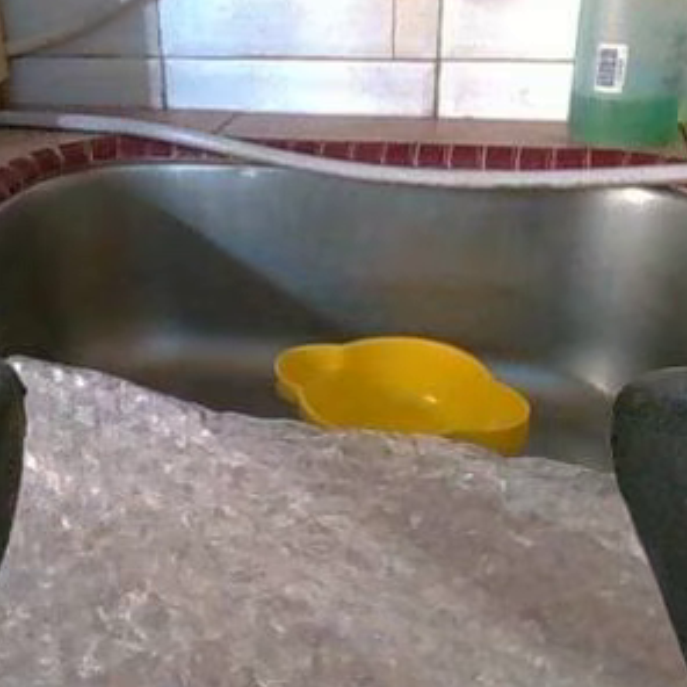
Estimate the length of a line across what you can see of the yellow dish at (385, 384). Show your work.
True size ≈ 14.2 cm
Edges: (273, 368), (528, 405)
Apparent size = √((528 - 273)² + (405 - 368)²) = 258 px
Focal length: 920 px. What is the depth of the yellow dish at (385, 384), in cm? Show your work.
Distance from the camera = focal length · true size / apparent size = 920 · 14.2 / 258 = 50.6 cm
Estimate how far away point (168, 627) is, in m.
0.17
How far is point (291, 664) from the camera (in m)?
0.16
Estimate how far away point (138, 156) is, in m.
0.60
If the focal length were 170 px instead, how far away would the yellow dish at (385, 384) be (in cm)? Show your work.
Distance from the camera = focal length · true size / apparent size = 170 · 14.2 / 258 = 9.4 cm
